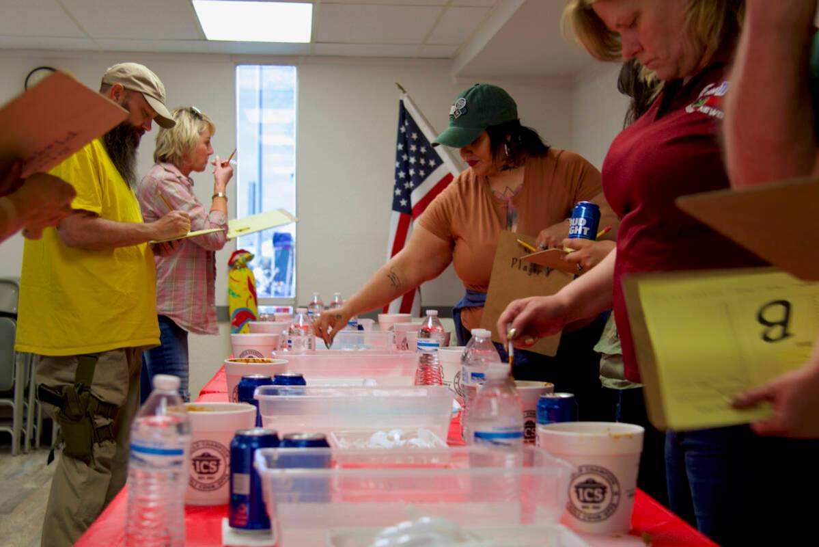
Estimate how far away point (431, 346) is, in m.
2.033
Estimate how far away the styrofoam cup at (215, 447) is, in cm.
112.5
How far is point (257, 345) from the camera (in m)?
2.303
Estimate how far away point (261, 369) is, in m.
1.708
